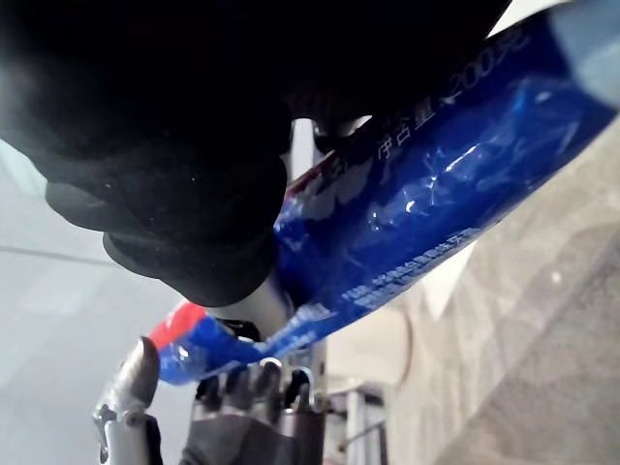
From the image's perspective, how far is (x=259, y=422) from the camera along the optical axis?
0.138 m

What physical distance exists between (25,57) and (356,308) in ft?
0.307

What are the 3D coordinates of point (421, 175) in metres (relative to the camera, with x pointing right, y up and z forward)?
(0.029, 0.017, 0.071)

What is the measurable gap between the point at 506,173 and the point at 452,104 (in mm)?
20

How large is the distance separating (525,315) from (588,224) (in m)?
0.045

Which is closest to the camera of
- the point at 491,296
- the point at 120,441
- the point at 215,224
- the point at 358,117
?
the point at 215,224

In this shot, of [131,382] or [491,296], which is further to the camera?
[491,296]

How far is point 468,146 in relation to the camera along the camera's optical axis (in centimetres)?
6.6

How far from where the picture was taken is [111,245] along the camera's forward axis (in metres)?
0.062

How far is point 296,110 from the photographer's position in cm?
7.4

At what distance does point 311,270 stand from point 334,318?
0.021 meters

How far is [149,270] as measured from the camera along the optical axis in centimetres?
6.5

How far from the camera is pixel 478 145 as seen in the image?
6.5 cm

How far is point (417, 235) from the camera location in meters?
0.077

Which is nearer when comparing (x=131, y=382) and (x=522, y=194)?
(x=522, y=194)

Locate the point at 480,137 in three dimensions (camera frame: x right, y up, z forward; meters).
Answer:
(0.039, 0.024, 0.064)

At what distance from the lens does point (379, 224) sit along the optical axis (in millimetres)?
79
